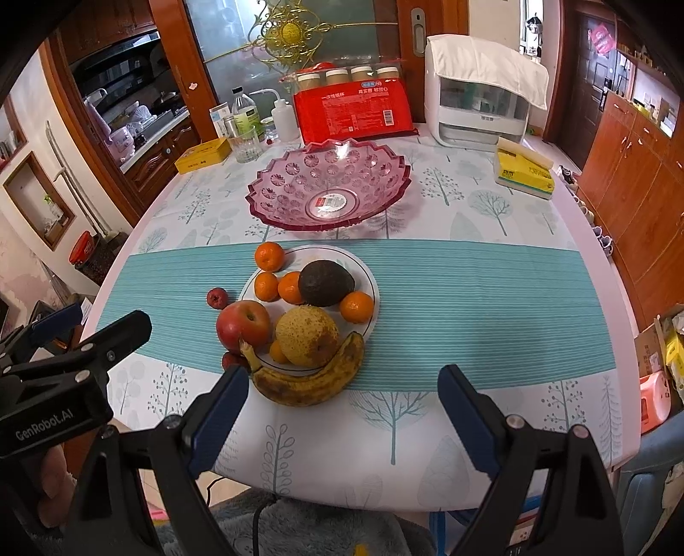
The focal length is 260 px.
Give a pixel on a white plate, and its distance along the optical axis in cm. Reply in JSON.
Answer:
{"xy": [368, 278], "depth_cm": 36.1}

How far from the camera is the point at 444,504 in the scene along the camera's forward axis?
0.645 ft

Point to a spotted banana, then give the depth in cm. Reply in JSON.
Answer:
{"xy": [308, 383], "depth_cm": 26.3}

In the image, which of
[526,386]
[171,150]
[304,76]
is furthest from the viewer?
[171,150]

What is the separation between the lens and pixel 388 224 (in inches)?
16.26

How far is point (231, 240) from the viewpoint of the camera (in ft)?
1.452

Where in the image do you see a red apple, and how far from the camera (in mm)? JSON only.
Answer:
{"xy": [243, 324], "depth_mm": 282}

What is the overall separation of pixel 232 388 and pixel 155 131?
1.952 metres

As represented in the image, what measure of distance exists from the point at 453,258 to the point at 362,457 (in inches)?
11.62

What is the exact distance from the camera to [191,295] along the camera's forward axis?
15.27 inches

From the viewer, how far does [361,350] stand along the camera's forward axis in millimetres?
282

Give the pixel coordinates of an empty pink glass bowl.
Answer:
(329, 184)

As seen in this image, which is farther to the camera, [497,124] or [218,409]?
[497,124]

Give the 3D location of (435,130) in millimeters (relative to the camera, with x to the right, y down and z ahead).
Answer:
(224, -398, 515)

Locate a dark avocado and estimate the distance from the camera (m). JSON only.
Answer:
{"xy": [326, 283], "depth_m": 0.293}

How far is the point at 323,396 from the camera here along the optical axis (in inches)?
10.31

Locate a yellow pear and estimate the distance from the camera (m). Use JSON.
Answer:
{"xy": [307, 336], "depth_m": 0.254}

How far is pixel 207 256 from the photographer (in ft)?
1.411

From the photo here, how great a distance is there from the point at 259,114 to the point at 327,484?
88.7 cm

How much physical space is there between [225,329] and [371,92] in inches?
23.61

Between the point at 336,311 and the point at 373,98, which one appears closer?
the point at 336,311

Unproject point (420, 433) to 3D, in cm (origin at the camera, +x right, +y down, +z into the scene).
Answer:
(8.4, 15.1, 24.7)

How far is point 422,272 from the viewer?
35.6cm
